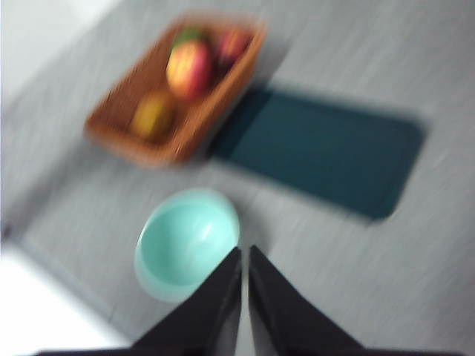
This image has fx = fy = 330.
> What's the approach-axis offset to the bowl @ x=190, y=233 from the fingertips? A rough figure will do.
Something like 11 in.
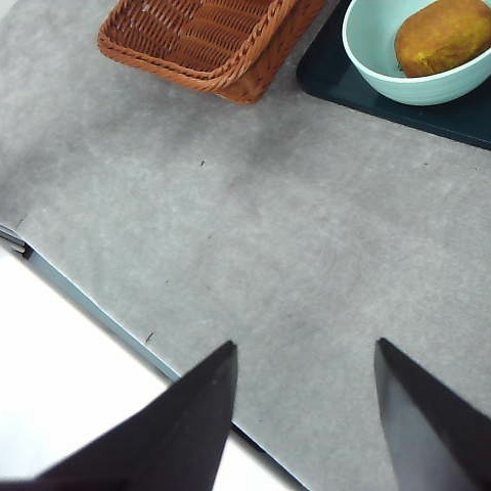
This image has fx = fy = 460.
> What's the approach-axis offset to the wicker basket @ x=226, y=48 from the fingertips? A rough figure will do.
Something like 15 in.
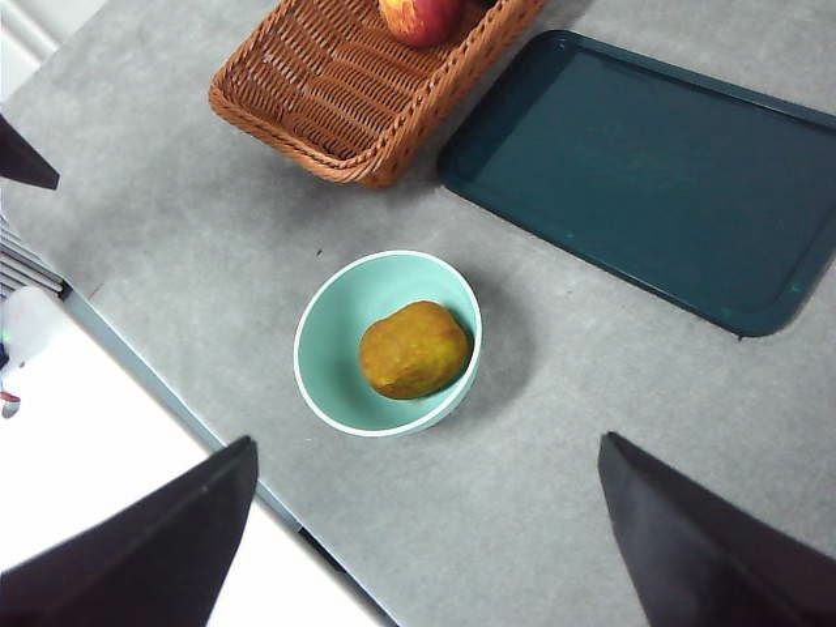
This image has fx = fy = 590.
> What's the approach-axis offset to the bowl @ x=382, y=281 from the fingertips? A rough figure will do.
Something like 11 in.
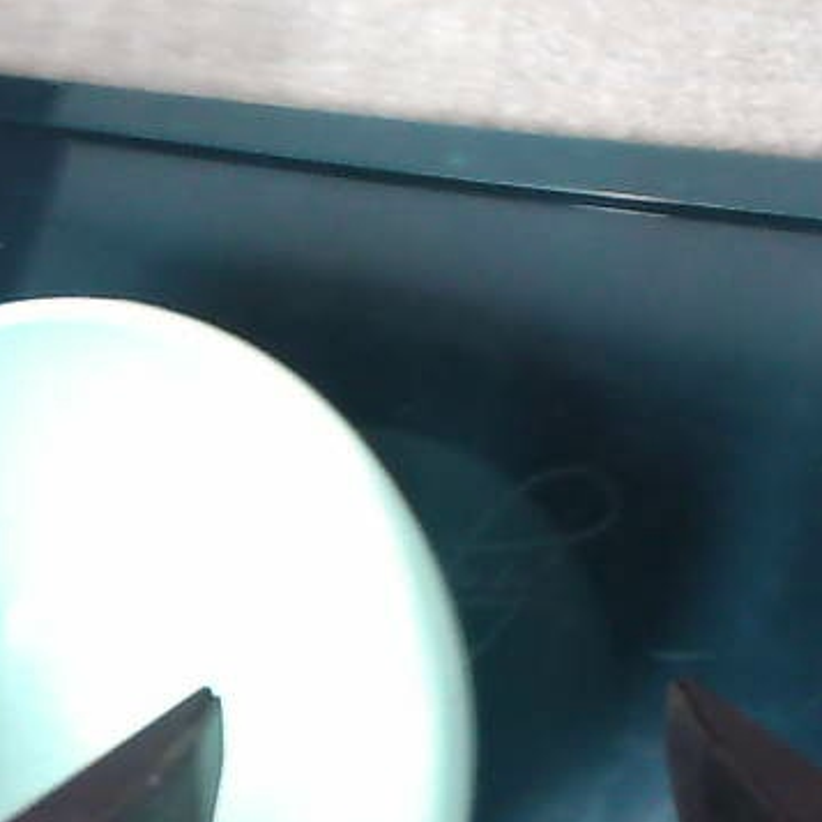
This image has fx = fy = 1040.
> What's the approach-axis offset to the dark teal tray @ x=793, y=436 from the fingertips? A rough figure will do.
Something like 2 in.
